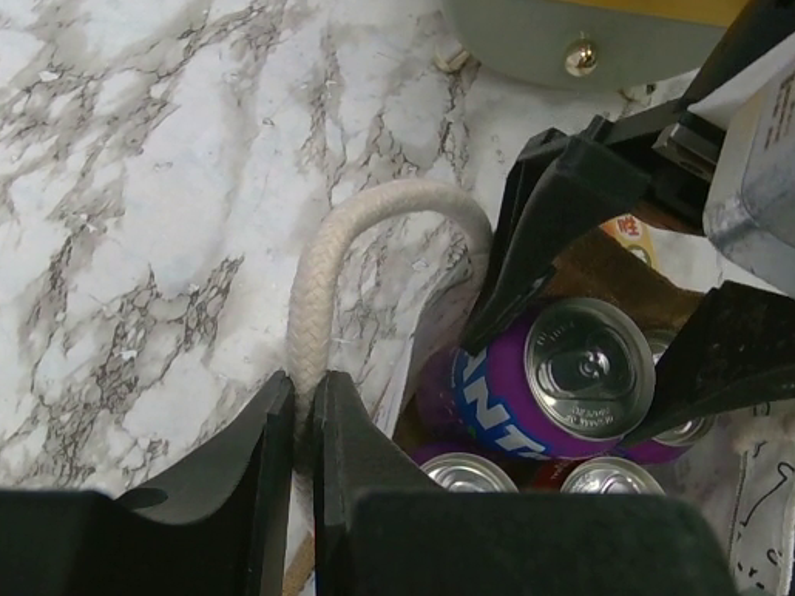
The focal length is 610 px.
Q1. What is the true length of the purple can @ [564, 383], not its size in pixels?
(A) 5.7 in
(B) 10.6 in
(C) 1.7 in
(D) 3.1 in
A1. D

